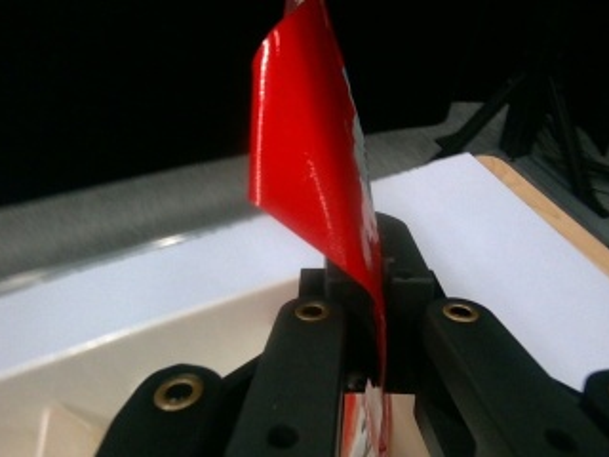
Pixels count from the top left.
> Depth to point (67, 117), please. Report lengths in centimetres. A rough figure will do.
106 centimetres
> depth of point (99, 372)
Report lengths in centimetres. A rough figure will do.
23 centimetres
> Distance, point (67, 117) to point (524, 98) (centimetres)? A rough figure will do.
128 centimetres
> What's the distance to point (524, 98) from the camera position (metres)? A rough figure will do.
1.22 metres
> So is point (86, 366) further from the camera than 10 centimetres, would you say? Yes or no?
yes
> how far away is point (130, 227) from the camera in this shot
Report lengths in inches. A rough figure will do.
54 inches
